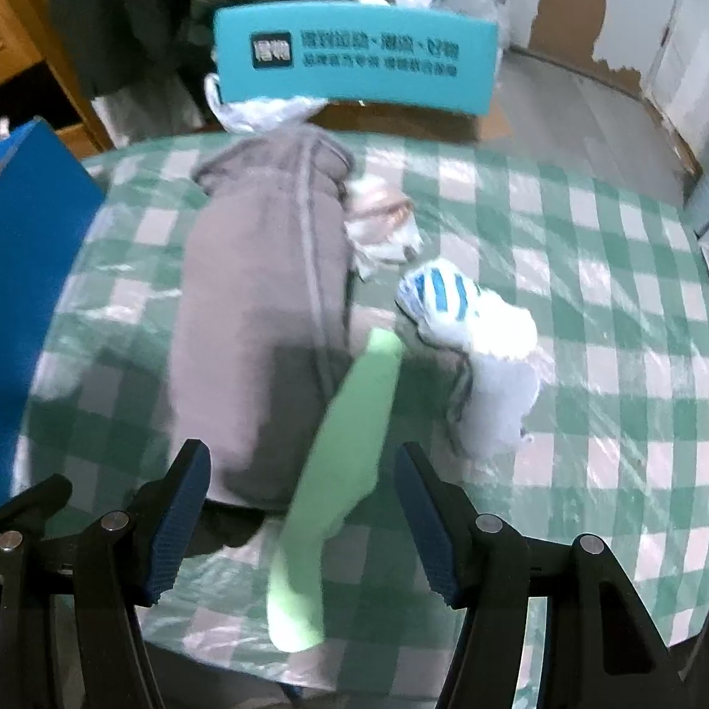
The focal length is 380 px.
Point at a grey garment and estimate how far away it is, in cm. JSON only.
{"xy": [260, 360], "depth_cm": 18.2}
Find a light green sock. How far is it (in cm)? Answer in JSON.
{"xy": [338, 476], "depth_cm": 17.7}
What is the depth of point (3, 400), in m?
0.21
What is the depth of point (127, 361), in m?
0.25
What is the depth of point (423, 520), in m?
0.09
